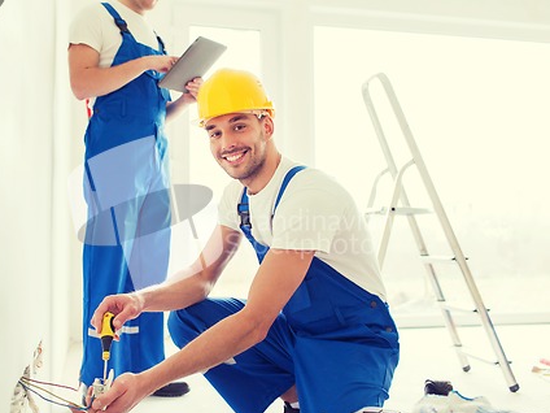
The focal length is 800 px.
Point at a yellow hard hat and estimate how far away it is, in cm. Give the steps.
Location: (231, 95)
Edges: (196, 99), (265, 91)
Size in pixels = √((265 - 196)² + (99 - 91)²) = 69 px
Actual size ≈ 21.7 cm
Distance = focal length × actual size / size in pixels = 800 × 21.7 / 69 = 251.6 cm
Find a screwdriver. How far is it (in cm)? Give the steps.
Location: (107, 339)
Edges: (104, 381), (108, 312)
Size in pixels = √((108 - 104)² + (381 - 312)²) = 69 px
Actual size ≈ 19.0 cm
Distance = focal length × actual size / size in pixels = 800 × 19.0 / 69 = 220.3 cm
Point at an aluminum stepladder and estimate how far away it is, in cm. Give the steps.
Location: (448, 231)
Edges: (365, 83), (510, 390)
Size in pixels = √((510 - 365)² + (390 - 83)²) = 340 px
Actual size ≈ 157.5 cm
Distance = focal length × actual size / size in pixels = 800 × 157.5 / 340 = 370.6 cm
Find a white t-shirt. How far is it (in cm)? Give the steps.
Location: (310, 222)
Edges: (232, 182), (378, 264)
Size in pixels = √((378 - 232)² + (264 - 182)²) = 167 px
Actual size ≈ 51.5 cm
Distance = focal length × actual size / size in pixels = 800 × 51.5 / 167 = 246.7 cm
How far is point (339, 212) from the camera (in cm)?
247.5
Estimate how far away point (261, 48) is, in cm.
504.4
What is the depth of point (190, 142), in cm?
484.8
